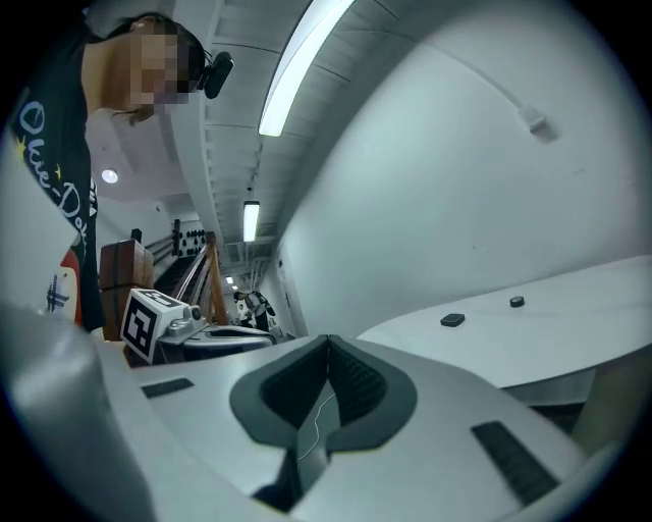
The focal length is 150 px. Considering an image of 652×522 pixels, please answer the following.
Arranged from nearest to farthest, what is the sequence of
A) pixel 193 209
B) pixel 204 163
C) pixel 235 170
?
1. pixel 204 163
2. pixel 235 170
3. pixel 193 209

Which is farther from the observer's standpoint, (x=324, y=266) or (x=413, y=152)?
(x=324, y=266)

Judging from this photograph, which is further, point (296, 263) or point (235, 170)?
point (296, 263)

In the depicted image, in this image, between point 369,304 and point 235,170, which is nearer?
point 369,304

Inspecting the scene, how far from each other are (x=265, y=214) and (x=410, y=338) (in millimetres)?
2925

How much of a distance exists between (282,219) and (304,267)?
1.11 m

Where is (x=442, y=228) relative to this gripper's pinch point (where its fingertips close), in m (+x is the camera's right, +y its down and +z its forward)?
(0.588, -0.209, 0.570)

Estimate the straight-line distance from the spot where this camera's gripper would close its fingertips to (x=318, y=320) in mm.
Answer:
2176

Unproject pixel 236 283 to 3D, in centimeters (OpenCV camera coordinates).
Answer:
(-263.3, 70.1, 403.0)

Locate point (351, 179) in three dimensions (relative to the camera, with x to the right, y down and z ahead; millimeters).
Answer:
(189, -644, 1162)

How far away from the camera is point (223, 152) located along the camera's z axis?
4.289 feet

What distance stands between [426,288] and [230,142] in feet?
7.12

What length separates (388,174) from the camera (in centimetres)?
88.4

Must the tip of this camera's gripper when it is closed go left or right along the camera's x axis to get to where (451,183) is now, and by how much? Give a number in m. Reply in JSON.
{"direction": "right", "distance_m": 0.602}

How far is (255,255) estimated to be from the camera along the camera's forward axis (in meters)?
3.89

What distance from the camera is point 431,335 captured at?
430 mm

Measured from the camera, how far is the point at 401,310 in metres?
0.97

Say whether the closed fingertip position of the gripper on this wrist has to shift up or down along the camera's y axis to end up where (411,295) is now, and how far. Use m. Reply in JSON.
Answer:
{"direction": "down", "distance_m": 0.172}

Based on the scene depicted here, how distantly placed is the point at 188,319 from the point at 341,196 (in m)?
1.35

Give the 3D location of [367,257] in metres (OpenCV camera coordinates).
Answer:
(0.300, -0.016, 1.178)

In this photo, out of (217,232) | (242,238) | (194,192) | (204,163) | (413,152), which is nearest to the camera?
(413,152)

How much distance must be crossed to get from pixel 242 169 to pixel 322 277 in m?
1.70

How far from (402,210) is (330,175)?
846 mm

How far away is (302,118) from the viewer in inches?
48.84

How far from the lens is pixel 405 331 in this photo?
1.773ft

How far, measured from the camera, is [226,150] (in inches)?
51.34

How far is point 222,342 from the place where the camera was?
142 millimetres
